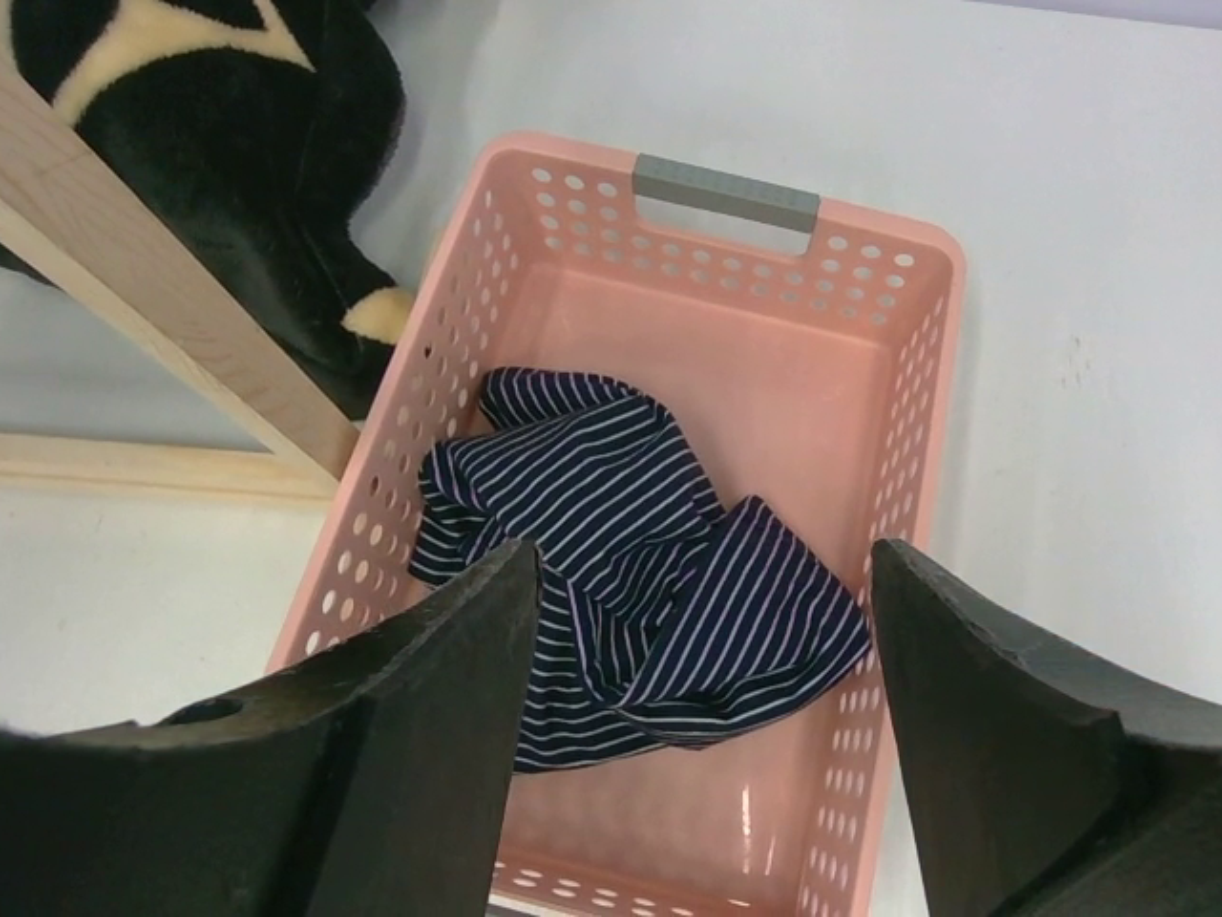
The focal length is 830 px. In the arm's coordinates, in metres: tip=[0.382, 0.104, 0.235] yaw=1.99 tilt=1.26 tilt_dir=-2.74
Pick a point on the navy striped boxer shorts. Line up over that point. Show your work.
Navy striped boxer shorts: at (642, 614)
Where the gripper would land: (682, 671)
Gap right in the image ≈ -0.015 m
Gap up in the image ≈ 0.022 m
Image right, in the arm's axes = (cos(yaw), sin(yaw)) = (cos(1.99), sin(1.99)) = (-0.407, 0.913)
Image up, in the arm's axes = (-sin(yaw), cos(yaw)) = (-0.913, -0.407)
Move = gap right × image right + gap up × image up = -0.015 × (-0.407, 0.913) + 0.022 × (-0.913, -0.407) = (-0.014, -0.023) m
Goal = tip + move = (0.382, 0.104) + (-0.014, -0.023) = (0.368, 0.081) m
Length of the move = √((-0.014)² + (-0.023)²) = 0.027 m
Lined up already (within 0.02 m)? 0.027 ≥ 0.02, so no
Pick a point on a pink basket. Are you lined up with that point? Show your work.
Pink basket: at (919, 363)
Where the gripper would land: (682, 671)
Gap right in the image ≈ 0.102 m
Gap up in the image ≈ 0.130 m
Image right, in the arm's axes = (cos(yaw), sin(yaw)) = (cos(1.99), sin(1.99)) = (-0.407, 0.913)
Image up, in the arm's axes = (-sin(yaw), cos(yaw)) = (-0.913, -0.407)
Move = gap right × image right + gap up × image up = 0.102 × (-0.407, 0.913) + 0.130 × (-0.913, -0.407) = (-0.160, 0.040) m
Goal = tip + move = (0.382, 0.104) + (-0.160, 0.040) = (0.222, 0.144) m
Length of the move = √((-0.160)² + 0.040²) = 0.165 m
Lined up (within 0.02 m)? 0.165 ≥ 0.02, so no
